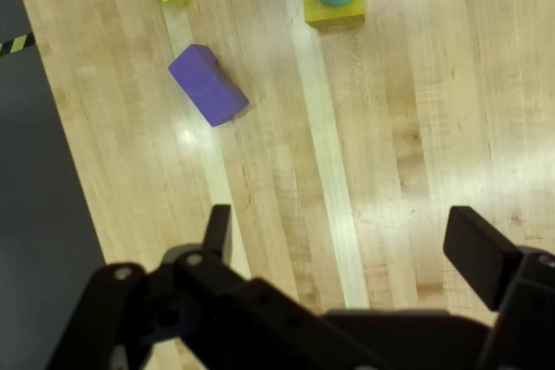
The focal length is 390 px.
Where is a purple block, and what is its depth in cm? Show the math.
Location: (208, 86)
Endpoints: (182, 51), (233, 117)
Apparent size = sqrt((233 - 182)^2 + (117 - 51)^2) = 83 px
Actual size: about 8.0 cm
Distance = focal length * actual size / apparent size = 390 * 8.0 / 83 = 37.6 cm
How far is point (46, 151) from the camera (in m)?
1.778
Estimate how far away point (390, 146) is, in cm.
39.4
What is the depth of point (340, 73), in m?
0.389
